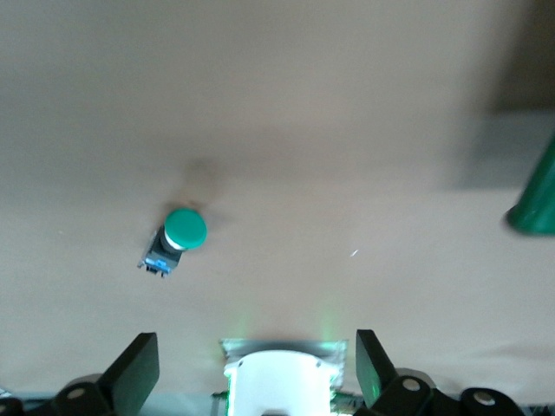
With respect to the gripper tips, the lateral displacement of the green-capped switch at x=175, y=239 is 7.7 centimetres to the left.
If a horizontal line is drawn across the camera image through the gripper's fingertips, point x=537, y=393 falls below it.
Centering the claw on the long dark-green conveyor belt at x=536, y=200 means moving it 16.8 centimetres to the right and 6.5 centimetres up.
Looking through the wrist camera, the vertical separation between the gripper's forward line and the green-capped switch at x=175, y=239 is 2.9 centimetres up.
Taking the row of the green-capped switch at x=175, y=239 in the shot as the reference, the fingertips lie below it.
